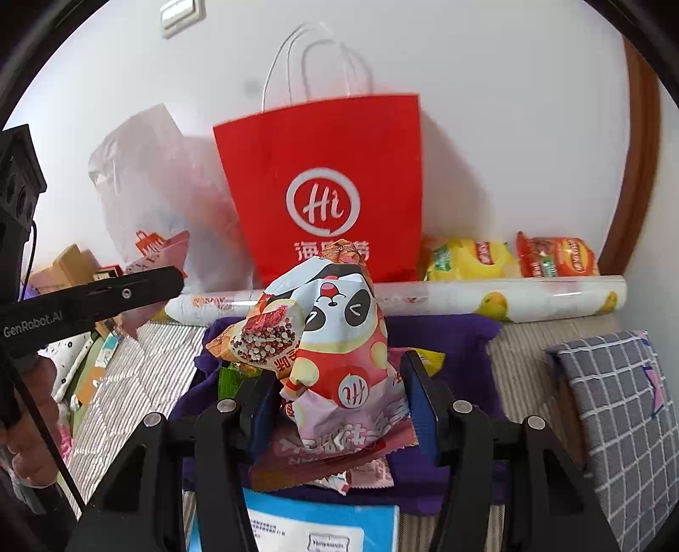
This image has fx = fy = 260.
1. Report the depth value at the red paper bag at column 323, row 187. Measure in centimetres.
Approximately 26.7 centimetres.
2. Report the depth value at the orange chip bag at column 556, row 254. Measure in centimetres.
Estimated at 32.7 centimetres.
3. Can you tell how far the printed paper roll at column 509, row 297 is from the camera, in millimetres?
The printed paper roll at column 509, row 297 sits about 276 millimetres away.
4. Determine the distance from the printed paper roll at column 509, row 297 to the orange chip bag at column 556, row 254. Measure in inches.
Just about 6.8 inches.
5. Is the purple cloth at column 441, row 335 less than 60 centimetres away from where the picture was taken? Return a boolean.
True
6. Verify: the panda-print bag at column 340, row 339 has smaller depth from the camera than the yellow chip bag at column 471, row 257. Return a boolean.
True
